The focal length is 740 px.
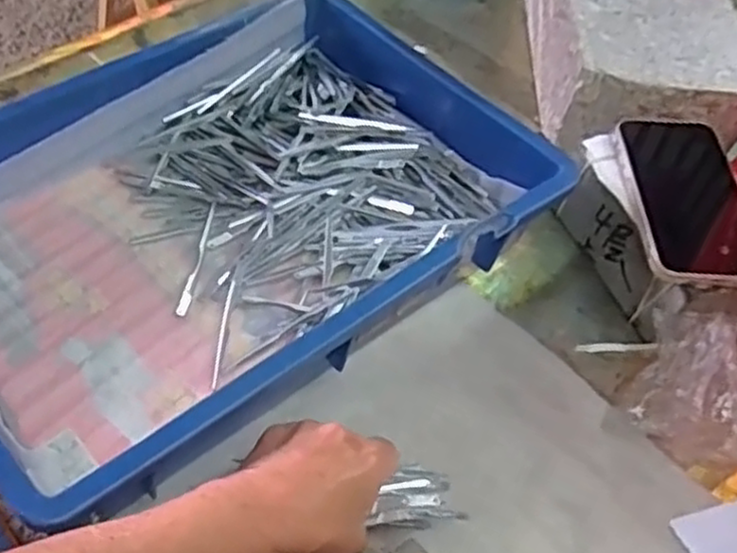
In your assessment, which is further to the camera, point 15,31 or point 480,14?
point 15,31

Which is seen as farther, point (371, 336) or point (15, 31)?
point (15, 31)

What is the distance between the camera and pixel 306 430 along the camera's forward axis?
15.34 inches

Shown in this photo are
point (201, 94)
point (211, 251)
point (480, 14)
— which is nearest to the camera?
point (211, 251)

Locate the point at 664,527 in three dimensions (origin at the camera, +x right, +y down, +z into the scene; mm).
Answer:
(174, 151, 464)

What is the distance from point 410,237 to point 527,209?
3.23 inches

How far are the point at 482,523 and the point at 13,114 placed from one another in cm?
41.1

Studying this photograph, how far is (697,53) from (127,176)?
0.449 m

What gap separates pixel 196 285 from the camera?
50.7 cm

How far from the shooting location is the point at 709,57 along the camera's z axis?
635 mm

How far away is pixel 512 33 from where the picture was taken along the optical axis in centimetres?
75.6

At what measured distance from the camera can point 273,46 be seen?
63.3 centimetres

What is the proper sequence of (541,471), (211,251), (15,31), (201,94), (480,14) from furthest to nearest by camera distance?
(15,31) → (480,14) → (201,94) → (211,251) → (541,471)

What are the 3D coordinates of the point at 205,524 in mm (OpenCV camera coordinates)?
(-73, 113, 319)

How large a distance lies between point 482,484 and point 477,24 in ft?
1.550

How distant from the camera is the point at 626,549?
453 millimetres

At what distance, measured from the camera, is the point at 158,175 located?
21.80 inches

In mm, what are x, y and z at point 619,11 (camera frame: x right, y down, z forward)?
(195, -209, 660)

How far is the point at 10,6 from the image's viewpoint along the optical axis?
1423 millimetres

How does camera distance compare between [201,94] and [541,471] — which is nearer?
[541,471]

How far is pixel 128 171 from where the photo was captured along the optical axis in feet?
1.856

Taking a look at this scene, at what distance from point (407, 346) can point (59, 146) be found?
0.291 m

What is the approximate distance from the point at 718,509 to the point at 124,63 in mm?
497
